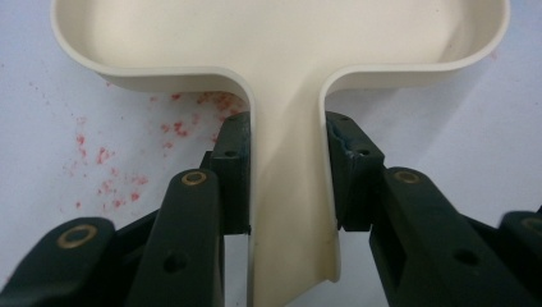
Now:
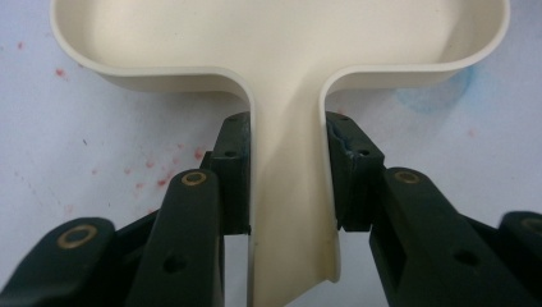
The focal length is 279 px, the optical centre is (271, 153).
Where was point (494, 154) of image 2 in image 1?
[517, 78]
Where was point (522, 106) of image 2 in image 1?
out of view
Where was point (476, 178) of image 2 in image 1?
[497, 102]
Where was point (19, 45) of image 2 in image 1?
out of view
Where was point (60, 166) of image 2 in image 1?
[75, 79]
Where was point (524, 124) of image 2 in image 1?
out of view
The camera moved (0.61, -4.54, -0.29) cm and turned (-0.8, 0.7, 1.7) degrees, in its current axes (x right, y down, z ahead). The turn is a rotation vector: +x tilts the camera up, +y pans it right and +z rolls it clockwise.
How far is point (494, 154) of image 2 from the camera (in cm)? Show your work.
Match in image 1: (517, 78)
Lens distortion: small
With the camera's turn undone = (517, 78) rotated by (0.8, -0.7, -1.7) degrees = (510, 67)
Parallax in y = 67 - 154 = -87 px
Pixels from centre = 67 - 153 = -86 px
Depth = (focal length · move down - pixels from centre · move ahead) / parallax = (279 · (-4.54) - (-86) · (-0.29)) / (-87) = (-1266.66 - 24.94) / (-87) = -1291.6 / (-87) = 14.8 cm
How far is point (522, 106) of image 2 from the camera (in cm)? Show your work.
Match in image 1: out of view, so can't triangulate
Depth by eye ≈ 14.6 cm
